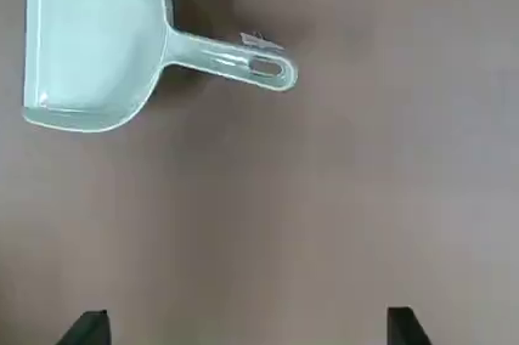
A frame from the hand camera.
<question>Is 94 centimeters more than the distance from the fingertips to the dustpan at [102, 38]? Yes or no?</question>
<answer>yes</answer>
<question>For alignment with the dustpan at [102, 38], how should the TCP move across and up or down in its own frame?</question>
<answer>left: 17.9 centimeters and up: 12.9 centimeters</answer>
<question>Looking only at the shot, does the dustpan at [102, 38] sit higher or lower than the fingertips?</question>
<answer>higher</answer>
